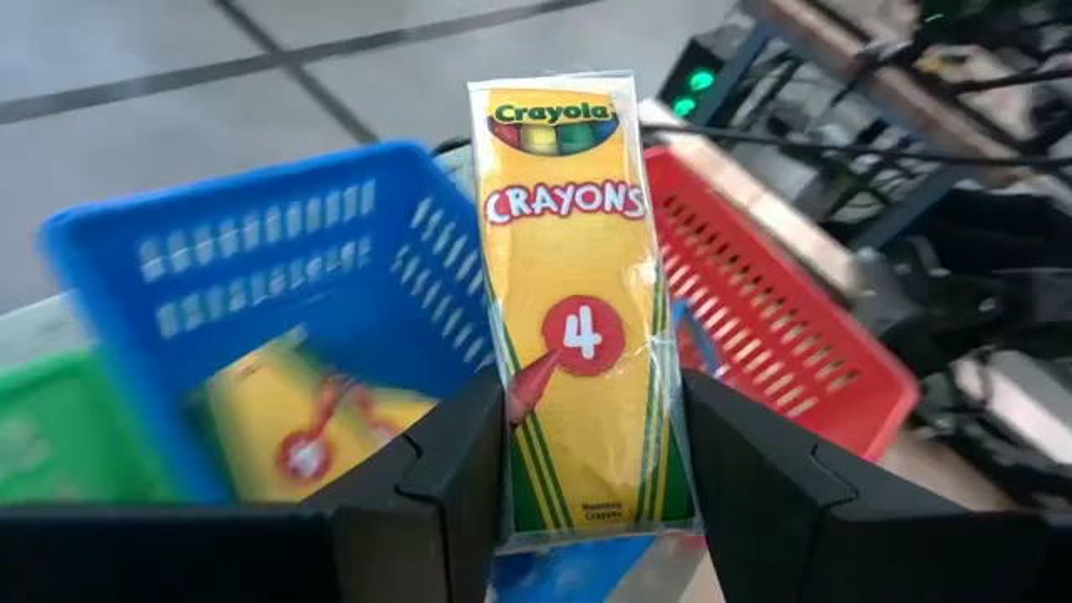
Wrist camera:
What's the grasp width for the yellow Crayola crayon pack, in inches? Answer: 1.2
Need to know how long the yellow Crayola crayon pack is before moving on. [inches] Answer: 3.6
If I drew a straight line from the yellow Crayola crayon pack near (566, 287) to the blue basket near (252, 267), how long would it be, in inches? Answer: 5.0
